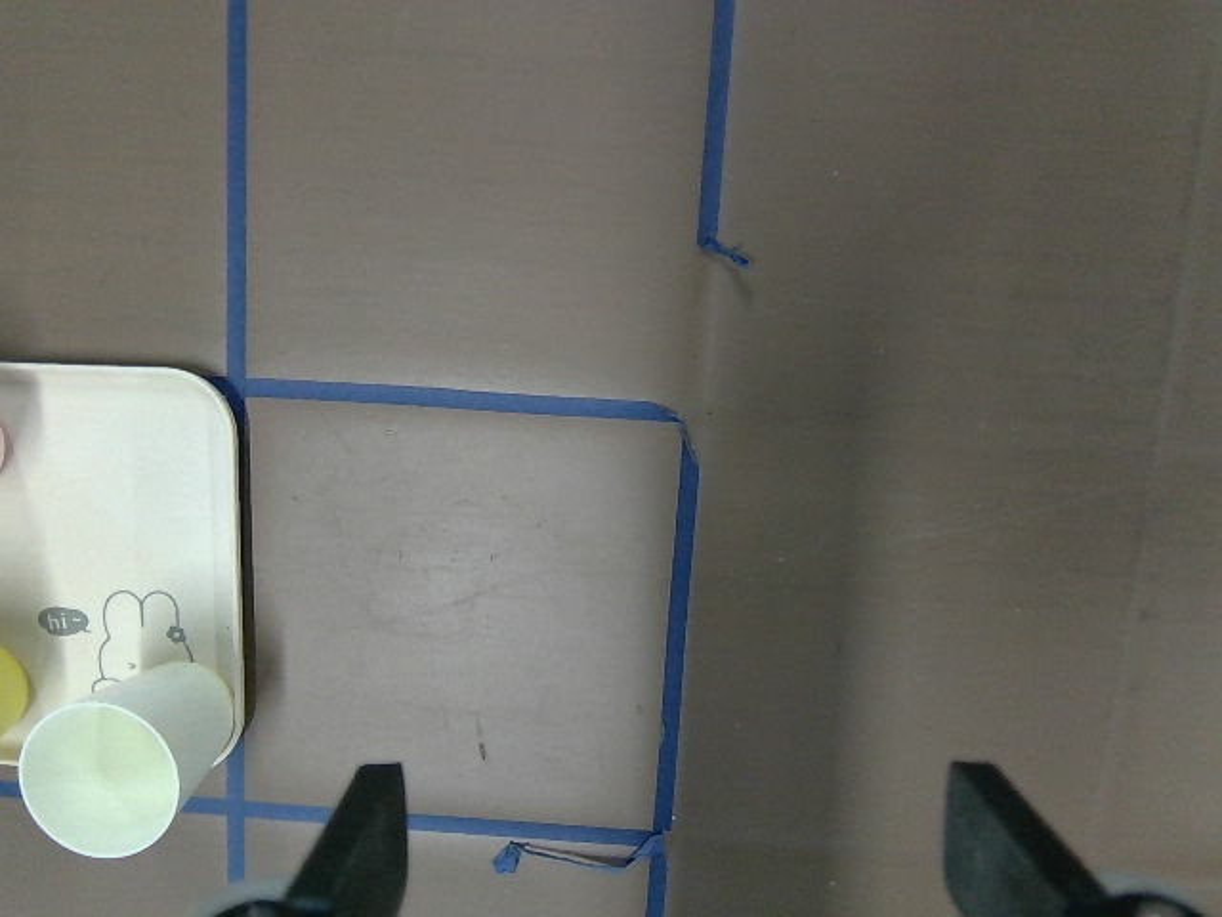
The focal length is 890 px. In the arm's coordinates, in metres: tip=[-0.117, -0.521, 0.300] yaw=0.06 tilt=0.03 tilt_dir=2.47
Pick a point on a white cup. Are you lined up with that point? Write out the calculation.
White cup: at (111, 763)
Spot straight below the gripper: (657, 516)
Offset right in the image ~ -0.289 m
Offset up in the image ~ -0.124 m
Image right, in the arm's axes = (cos(yaw), sin(yaw)) = (cos(0.06), sin(0.06)) = (0.998, 0.060)
Image up, in the arm's axes = (-sin(yaw), cos(yaw)) = (-0.060, 0.998)
Move = offset right * image right + offset up * image up = -0.289 * (0.998, 0.060) + (-0.124) * (-0.060, 0.998) = (-0.281, -0.141) m
Target = tip + move = (-0.117, -0.521) + (-0.281, -0.141) = (-0.398, -0.662) m
Length of the move = sqrt((-0.281)**2 + (-0.141)**2) = 0.314 m
Lined up (within 0.02 m)? 0.314 >= 0.02, so no
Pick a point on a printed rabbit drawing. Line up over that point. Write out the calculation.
Printed rabbit drawing: at (128, 616)
Spot straight below the gripper: (657, 516)
Offset right in the image ~ -0.291 m
Offset up in the image ~ -0.053 m
Image right, in the arm's axes = (cos(yaw), sin(yaw)) = (cos(0.06), sin(0.06)) = (0.998, 0.060)
Image up, in the arm's axes = (-sin(yaw), cos(yaw)) = (-0.060, 0.998)
Move = offset right * image right + offset up * image up = -0.291 * (0.998, 0.060) + (-0.053) * (-0.060, 0.998) = (-0.287, -0.070) m
Target = tip + move = (-0.117, -0.521) + (-0.287, -0.070) = (-0.404, -0.591) m
Length of the move = sqrt((-0.287)**2 + (-0.070)**2) = 0.295 m
Lined up to begin with (within 0.02 m)? 0.295 >= 0.02, so no
